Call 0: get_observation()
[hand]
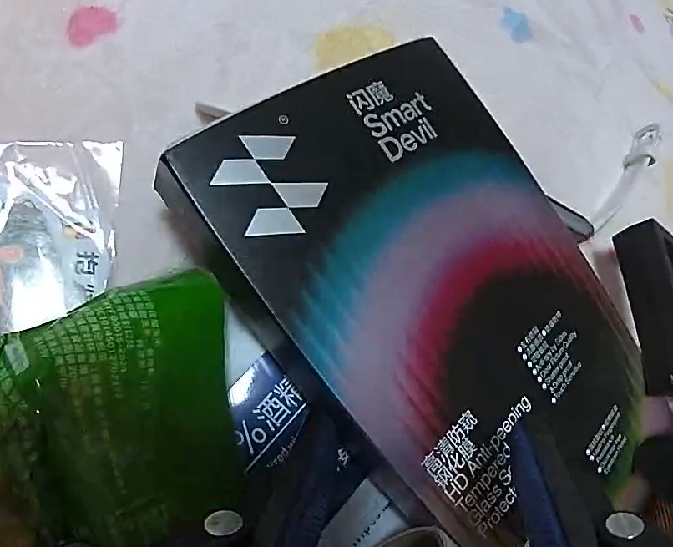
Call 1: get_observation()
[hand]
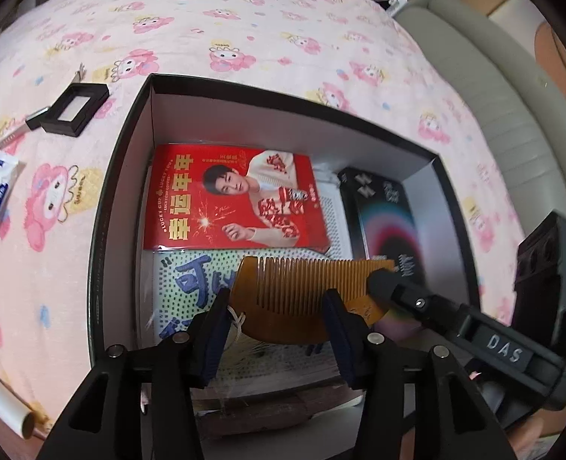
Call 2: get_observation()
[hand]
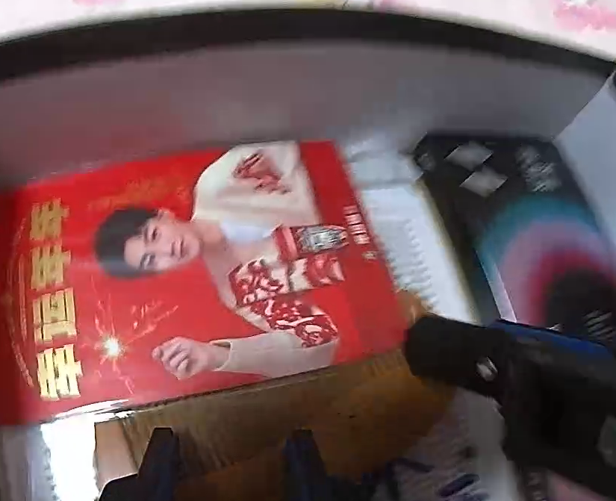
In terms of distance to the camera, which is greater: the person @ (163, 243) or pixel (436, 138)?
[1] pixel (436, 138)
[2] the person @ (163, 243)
1
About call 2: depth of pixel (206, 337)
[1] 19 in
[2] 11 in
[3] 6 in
3
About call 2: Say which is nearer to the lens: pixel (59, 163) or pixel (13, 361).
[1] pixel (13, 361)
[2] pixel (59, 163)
1
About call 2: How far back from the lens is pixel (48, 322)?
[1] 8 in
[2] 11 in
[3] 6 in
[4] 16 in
3
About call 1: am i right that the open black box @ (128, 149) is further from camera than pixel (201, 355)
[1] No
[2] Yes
2
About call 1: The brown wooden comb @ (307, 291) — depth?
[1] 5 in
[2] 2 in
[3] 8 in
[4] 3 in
1
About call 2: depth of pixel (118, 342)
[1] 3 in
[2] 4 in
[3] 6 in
3
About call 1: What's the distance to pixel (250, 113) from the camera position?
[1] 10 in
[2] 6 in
2
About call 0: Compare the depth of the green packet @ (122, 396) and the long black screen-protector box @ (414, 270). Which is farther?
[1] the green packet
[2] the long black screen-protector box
2
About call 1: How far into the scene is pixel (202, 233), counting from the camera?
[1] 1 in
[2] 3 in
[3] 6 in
3
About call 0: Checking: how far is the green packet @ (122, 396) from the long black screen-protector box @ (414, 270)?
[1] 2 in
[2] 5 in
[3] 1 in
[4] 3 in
4
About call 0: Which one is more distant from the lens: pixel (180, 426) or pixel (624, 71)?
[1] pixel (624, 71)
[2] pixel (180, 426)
1
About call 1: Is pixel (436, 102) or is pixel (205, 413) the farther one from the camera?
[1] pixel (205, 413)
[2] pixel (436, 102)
2
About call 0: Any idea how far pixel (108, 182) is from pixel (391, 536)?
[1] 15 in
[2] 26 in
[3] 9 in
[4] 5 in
4
